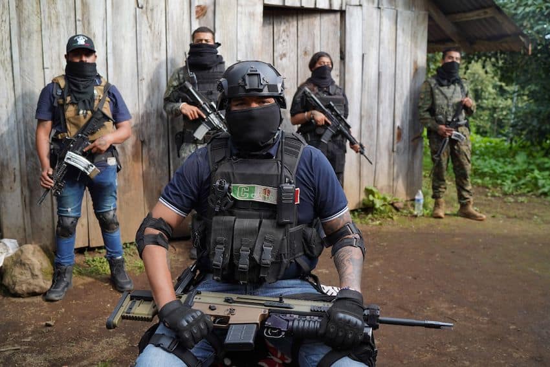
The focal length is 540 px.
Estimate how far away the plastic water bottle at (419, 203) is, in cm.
780.5
